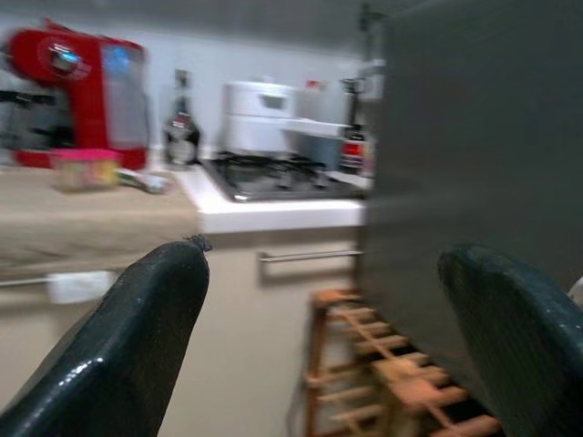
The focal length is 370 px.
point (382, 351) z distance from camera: 531 mm
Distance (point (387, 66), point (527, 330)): 563 mm
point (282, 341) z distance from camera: 697 mm
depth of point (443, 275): 101 mm
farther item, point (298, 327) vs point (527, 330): point (298, 327)
